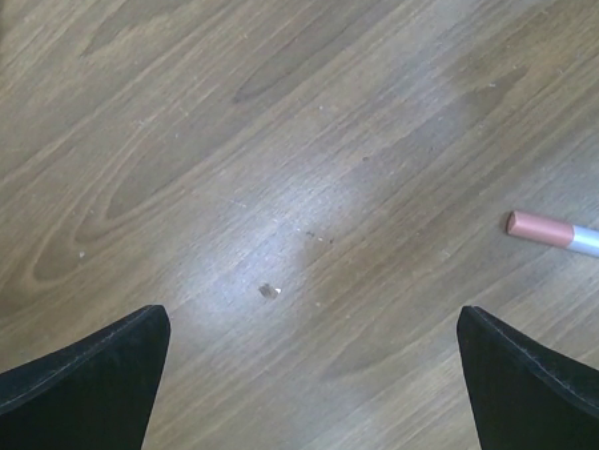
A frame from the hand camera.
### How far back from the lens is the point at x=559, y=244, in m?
0.256 meters

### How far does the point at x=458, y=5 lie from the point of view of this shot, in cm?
26.7 centimeters

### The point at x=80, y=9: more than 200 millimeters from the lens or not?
yes

